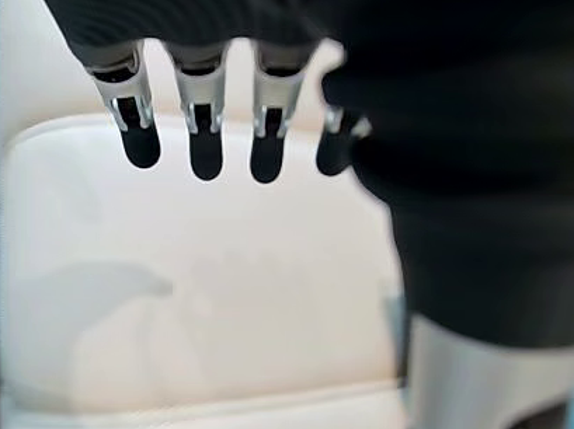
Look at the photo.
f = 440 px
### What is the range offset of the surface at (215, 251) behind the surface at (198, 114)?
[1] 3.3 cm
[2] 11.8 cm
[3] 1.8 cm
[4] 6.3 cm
2

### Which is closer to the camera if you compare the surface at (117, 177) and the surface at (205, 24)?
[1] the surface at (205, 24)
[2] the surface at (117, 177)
1

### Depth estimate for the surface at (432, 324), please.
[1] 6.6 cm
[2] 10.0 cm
1

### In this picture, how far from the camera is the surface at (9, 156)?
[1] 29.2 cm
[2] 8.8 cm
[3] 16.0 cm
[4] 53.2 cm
1

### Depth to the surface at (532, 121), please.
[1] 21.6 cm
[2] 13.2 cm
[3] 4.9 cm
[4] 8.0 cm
3

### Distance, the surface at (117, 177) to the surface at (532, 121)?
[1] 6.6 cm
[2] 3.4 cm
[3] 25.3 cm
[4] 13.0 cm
3

